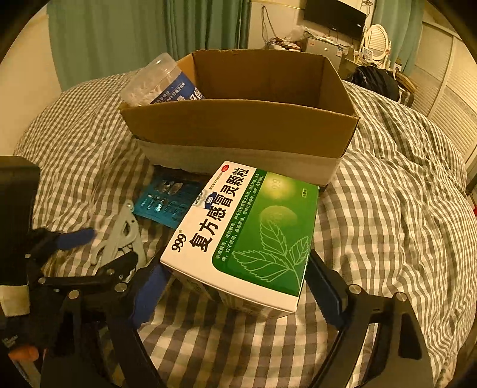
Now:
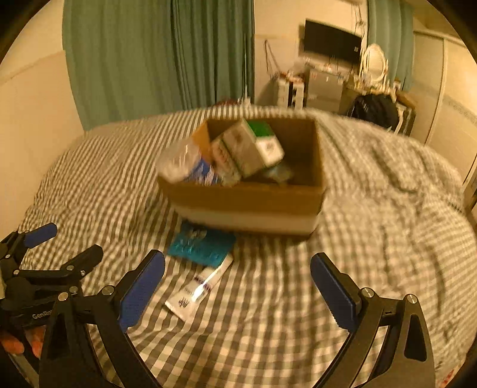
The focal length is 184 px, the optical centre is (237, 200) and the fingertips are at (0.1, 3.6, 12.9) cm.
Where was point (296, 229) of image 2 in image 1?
[309, 176]
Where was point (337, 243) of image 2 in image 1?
[357, 203]
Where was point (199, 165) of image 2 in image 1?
[179, 83]
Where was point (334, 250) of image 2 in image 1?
[354, 212]
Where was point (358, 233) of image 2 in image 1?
[378, 195]
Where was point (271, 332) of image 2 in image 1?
[274, 326]
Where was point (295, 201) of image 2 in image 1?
[314, 130]
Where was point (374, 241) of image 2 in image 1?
[394, 207]
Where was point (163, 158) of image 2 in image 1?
[132, 85]
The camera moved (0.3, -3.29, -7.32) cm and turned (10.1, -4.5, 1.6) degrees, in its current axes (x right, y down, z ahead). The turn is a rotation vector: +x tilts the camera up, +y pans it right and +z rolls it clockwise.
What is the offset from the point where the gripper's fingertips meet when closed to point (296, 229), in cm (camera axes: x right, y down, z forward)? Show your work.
Same point in image 1: (309, 176)
Lens distortion: small
Without the rotation = (309, 176) rotated by (-10.1, 4.5, -1.6) degrees = (325, 206)
Parallax in x = 325 − 296 = 29 px
Pixels from centre = 325 − 237 = 88 px
Depth = (focal length × move right − pixels from centre × move ahead) ÷ parallax = (184 × 0.3 − 88 × (-7.32)) ÷ 29 = (55.2 − (-644.16)) ÷ 29 = 699.36 ÷ 29 = 24.1 cm
Right of the camera ≈ 8.0 cm
Down from the camera ≈ 3.9 cm
Offset = (right, down, depth) − fingertips = (8.0, 3.9, 24.1) − (0.1, 3.6, 12.9) = (7.9, 0.3, 11.2) cm
Is that point where the fingertips would close? no
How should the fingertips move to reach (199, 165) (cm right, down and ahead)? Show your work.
Same point in image 1: (179, 83)
Lens distortion: too large to triangulate
Estimated depth ≈ 23.3 cm
Right of the camera ≈ -4.9 cm
Down from the camera ≈ -4.6 cm
Offset = (right, down, depth) − fingertips = (-4.9, -4.6, 23.3) − (0.1, 3.6, 12.9) = (-5.0, -8.2, 10.4) cm
Is that point where the fingertips would close? no
